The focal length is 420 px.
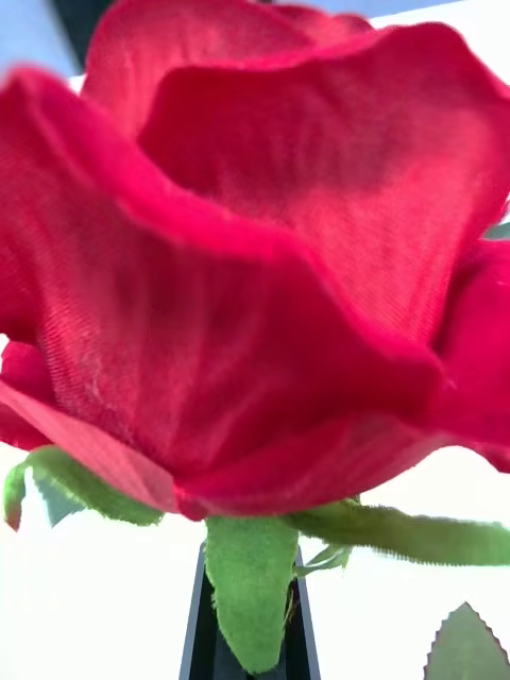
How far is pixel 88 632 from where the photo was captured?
0.847 feet

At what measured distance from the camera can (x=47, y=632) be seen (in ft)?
0.84

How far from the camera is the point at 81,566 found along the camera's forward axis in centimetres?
26.7

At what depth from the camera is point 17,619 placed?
254mm

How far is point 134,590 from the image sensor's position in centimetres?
26.7

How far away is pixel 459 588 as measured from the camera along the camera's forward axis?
11.50 inches

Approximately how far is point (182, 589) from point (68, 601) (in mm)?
71

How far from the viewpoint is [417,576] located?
0.956 feet

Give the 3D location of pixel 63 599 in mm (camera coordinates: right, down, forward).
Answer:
(-120, 165, 261)

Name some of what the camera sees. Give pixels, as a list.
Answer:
- red flower [267, 245]

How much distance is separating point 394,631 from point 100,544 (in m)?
0.21

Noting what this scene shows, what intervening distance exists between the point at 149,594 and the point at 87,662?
0.166 ft

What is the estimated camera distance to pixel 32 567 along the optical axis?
0.863 ft

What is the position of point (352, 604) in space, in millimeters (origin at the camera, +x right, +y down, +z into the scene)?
(68, 180, 281)
